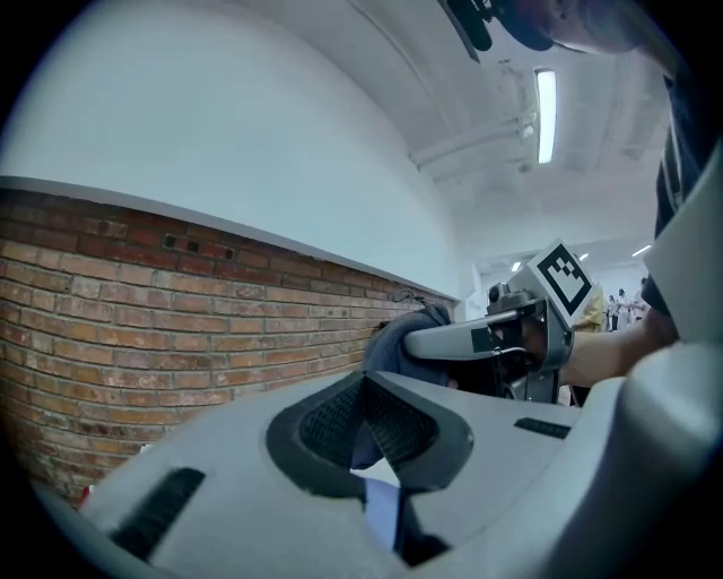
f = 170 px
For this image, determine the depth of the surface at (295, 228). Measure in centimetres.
About 53.0 cm

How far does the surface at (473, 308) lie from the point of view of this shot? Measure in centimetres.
About 303.3 cm

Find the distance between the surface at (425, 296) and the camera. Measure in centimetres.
About 168.2 cm

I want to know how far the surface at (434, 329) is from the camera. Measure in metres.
About 0.139 m

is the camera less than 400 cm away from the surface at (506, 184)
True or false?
True

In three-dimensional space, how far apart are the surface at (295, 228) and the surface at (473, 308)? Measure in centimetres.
About 356.4 cm

